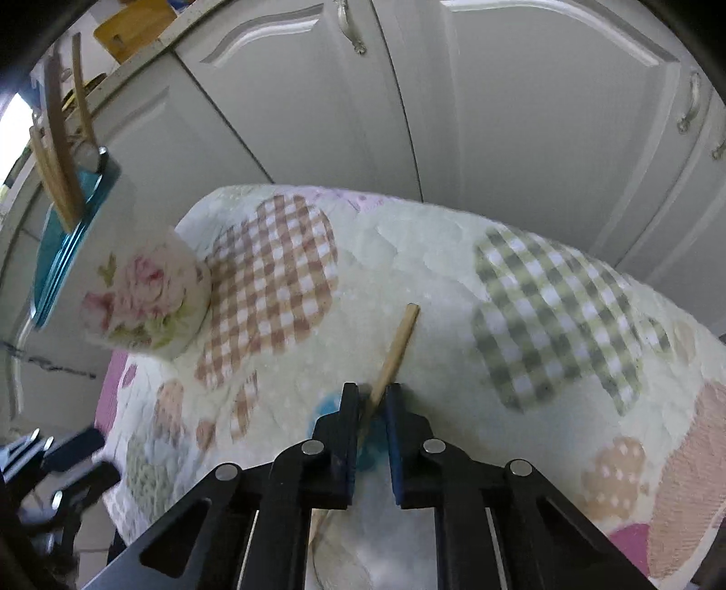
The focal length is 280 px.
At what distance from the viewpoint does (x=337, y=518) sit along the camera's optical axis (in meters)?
0.112

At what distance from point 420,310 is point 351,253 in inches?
2.12

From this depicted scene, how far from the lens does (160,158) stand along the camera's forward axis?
0.401 m

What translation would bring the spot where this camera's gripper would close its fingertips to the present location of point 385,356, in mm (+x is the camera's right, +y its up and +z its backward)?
(8, 20, -4)

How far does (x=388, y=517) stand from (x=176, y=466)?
5.94 inches

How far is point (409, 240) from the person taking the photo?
5.90 inches

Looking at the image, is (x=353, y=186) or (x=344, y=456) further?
(x=353, y=186)

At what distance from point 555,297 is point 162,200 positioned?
0.696 meters

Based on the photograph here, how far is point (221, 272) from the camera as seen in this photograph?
0.190m

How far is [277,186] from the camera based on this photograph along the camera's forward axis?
0.208m

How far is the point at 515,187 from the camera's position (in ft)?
1.299

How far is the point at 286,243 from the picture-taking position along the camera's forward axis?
17.6 centimetres

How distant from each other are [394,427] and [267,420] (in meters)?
0.081

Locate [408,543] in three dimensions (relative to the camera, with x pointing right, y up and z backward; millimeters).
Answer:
(20, -103, -99)

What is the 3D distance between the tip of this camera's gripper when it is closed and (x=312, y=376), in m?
0.032

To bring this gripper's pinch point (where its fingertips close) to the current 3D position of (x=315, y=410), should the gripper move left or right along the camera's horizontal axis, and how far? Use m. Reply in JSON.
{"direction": "left", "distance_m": 0.027}

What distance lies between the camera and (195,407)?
0.156 meters

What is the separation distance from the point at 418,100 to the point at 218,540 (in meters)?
0.486

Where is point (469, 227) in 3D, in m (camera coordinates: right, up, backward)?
(0.058, 0.053, -0.142)

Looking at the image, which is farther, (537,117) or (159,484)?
(537,117)

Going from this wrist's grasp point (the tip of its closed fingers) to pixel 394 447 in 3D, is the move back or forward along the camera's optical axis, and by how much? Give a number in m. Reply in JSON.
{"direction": "back", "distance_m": 0.047}

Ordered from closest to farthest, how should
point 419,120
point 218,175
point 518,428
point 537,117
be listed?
point 518,428, point 537,117, point 419,120, point 218,175

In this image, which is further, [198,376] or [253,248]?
[253,248]

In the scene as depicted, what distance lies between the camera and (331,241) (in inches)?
6.48

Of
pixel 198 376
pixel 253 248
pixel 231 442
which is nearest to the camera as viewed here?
pixel 231 442

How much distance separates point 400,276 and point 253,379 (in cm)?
10.1

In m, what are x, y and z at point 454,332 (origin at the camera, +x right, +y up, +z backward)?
(0.042, -0.005, -0.127)
